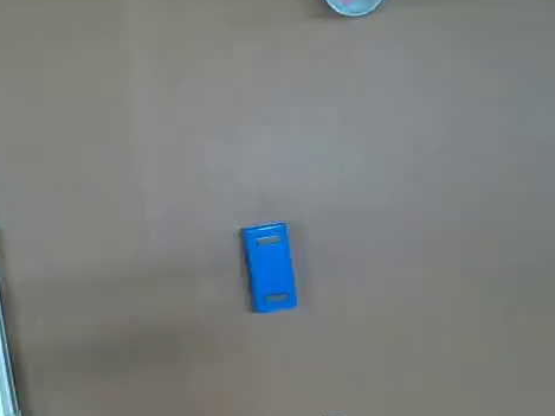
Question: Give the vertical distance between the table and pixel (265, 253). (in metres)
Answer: Approx. 0.031 m

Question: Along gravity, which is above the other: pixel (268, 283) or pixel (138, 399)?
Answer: Pixel (268, 283)

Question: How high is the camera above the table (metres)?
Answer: Approx. 0.595 m

